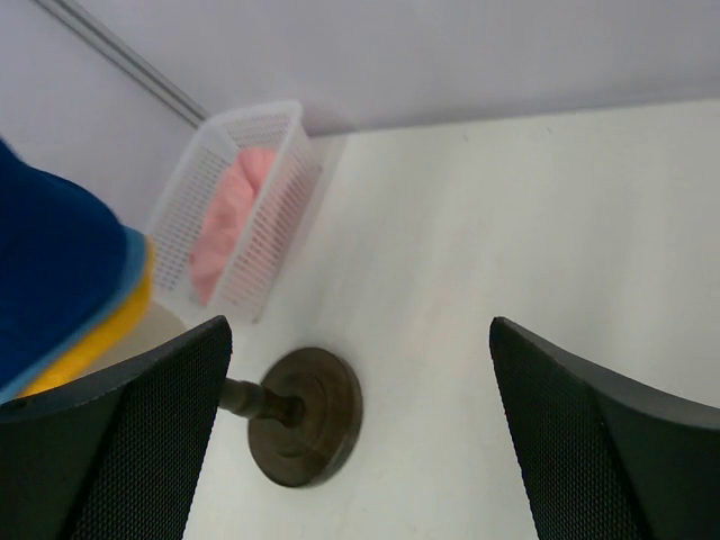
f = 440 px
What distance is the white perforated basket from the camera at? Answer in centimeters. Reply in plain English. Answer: The picture puts the white perforated basket at a depth of 69.1 cm.
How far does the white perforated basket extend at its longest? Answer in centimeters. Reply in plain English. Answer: Measured end to end, the white perforated basket is approximately 36.7 cm.
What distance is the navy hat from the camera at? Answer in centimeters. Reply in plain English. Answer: The navy hat sits 24.0 cm from the camera.
